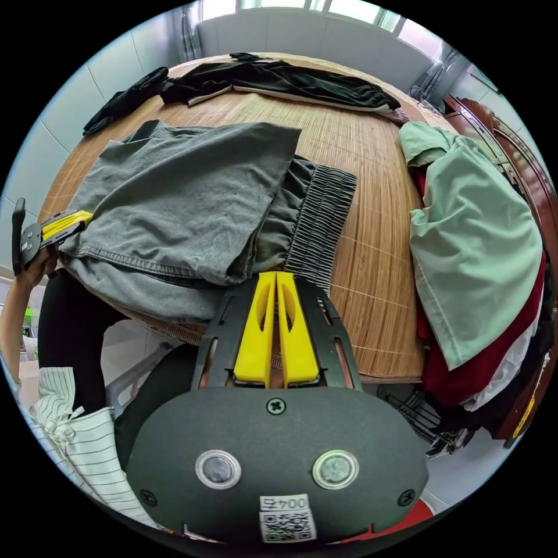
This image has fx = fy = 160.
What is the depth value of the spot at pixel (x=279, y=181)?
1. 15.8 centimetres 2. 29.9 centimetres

1

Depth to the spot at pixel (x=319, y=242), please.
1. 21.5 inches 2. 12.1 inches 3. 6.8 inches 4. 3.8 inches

3

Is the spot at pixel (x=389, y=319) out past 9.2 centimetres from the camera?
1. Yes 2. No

1

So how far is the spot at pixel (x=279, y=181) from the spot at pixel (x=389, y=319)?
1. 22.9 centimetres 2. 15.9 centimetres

1

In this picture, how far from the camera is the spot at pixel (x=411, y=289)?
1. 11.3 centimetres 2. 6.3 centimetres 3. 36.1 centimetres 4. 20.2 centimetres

4

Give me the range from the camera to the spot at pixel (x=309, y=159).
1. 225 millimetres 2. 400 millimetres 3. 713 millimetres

1

